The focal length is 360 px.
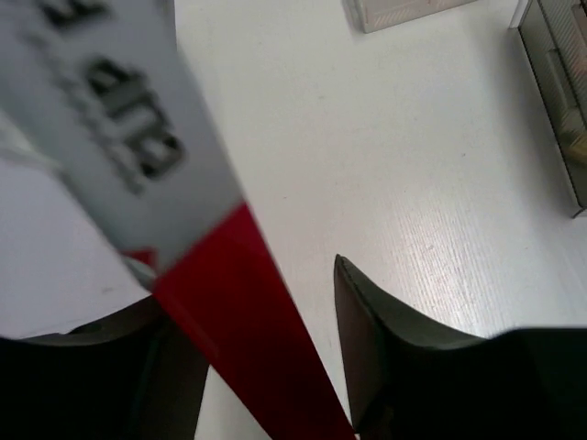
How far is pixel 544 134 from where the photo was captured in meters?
0.383

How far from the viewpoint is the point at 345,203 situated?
0.410 metres

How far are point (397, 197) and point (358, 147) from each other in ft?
0.261

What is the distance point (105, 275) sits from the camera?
44.9cm

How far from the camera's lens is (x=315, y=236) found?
40.5 centimetres

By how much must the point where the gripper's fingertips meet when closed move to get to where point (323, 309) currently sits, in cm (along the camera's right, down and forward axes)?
(3.7, 7.1, 22.7)

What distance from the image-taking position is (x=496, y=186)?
0.377 m

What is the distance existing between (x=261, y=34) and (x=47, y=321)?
487mm

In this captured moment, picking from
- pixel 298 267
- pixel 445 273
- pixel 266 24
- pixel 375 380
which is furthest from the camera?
pixel 266 24

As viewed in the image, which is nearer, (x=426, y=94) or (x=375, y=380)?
(x=375, y=380)

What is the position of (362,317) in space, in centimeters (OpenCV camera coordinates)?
(1.8, 2.4, 9.4)

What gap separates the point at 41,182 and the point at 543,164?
656mm

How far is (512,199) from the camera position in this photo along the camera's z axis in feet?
1.210

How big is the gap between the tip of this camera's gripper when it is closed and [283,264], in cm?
25.5

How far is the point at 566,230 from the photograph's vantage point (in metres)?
0.348

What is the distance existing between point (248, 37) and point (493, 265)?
0.451 m

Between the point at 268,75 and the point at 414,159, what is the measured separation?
0.769ft

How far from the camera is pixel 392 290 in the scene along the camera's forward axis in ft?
1.204

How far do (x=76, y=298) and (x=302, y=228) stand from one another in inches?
11.76

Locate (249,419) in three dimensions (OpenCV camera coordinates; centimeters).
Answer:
(-4.4, 19.5, 35.9)

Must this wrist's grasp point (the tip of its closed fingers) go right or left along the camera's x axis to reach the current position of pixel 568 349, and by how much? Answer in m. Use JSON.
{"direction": "right", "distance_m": 0.032}

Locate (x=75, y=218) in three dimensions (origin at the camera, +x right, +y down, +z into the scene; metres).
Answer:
(-0.301, -0.009, 0.491)

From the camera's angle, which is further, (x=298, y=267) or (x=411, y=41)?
(x=411, y=41)

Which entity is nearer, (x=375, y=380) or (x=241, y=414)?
(x=375, y=380)

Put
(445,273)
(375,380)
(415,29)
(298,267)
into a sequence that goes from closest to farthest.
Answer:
1. (375,380)
2. (445,273)
3. (298,267)
4. (415,29)

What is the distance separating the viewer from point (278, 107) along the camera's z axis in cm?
47.5

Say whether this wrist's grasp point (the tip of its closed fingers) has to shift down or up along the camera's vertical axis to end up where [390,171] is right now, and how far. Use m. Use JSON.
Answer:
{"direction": "up", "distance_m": 0.078}
